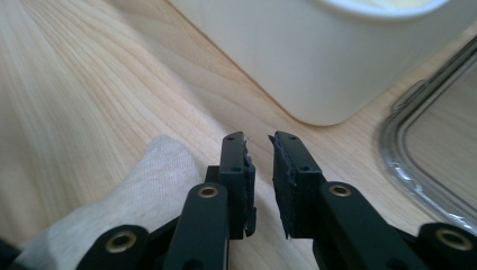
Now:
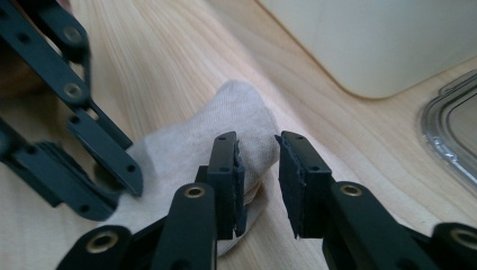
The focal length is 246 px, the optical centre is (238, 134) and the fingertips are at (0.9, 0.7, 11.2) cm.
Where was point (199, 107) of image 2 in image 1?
[129, 164]
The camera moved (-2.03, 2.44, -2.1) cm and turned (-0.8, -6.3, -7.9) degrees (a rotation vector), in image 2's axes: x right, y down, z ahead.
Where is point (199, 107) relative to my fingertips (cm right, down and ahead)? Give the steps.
Same point in image 1: (129, 164)
Lens distortion: small
Corrected for the turn = (129, 164) rotated by (0.8, 6.3, 7.9) degrees = (157, 147)
Parallax in x = 157 - 199 = -42 px
Pixels from centre = 157 - 238 = -81 px
Depth = (focal length * move right - pixels from centre * move ahead) / parallax = (246 * (-2.03) - (-81) * (-2.1)) / (-42) = (-499.38 - 170.1) / (-42) = -669.48 / (-42) = 15.9 cm
Right of the camera = (x - centre x) * depth / focal length = (199 - 238) * 15.9 / 246 = -2.5 cm
Down from the camera = (y - centre y) * depth / focal length = (107 - 134) * 15.9 / 246 = -1.7 cm
Offset = (right, down, depth) - fingertips = (-2.5, -1.7, 15.9) - (0.9, 0.7, 11.2) = (-3.4, -2.4, 4.7) cm
Would closing now pinch that exact spot? no
